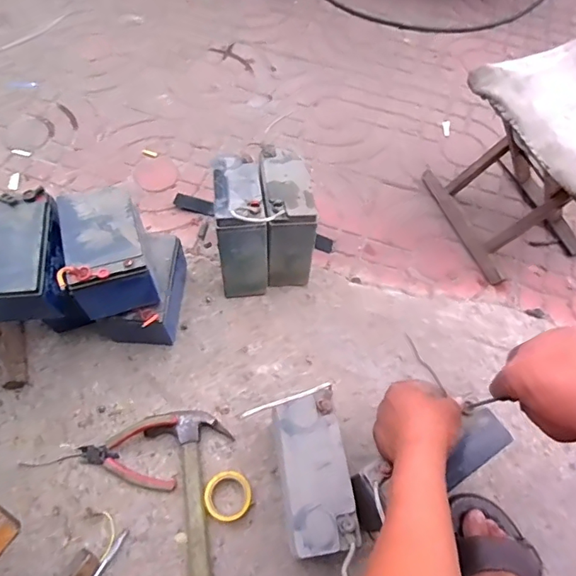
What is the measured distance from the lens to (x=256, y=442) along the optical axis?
0.698 m

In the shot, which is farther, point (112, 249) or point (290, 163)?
point (290, 163)

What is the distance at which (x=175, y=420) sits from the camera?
0.682 m

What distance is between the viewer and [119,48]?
1.132 metres

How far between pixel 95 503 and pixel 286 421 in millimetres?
314

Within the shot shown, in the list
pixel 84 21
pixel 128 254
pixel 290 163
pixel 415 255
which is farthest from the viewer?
pixel 84 21

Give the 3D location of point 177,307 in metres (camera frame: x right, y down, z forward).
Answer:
(-0.181, 0.032, 0.778)

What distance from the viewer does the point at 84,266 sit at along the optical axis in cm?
58.8

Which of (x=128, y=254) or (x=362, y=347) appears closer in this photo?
(x=128, y=254)

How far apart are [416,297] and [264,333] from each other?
0.932 ft

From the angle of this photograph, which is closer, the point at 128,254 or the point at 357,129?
the point at 128,254

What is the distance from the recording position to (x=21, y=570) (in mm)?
610

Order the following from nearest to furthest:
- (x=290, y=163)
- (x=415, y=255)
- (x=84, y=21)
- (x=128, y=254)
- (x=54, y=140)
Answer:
(x=128, y=254), (x=290, y=163), (x=415, y=255), (x=54, y=140), (x=84, y=21)

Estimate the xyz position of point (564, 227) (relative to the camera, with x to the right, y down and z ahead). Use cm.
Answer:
(53.5, -11.7, 92.1)

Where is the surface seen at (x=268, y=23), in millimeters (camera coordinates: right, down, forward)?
(-49, -671, 1207)

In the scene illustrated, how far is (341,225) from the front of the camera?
0.932m

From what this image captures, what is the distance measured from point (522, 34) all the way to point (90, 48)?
1070 millimetres

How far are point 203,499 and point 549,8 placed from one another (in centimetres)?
146.5

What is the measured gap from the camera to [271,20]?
1211 mm

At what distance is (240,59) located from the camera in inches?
44.86

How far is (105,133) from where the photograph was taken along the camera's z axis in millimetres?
1020

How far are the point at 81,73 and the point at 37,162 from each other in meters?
0.267

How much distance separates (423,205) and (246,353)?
482 millimetres
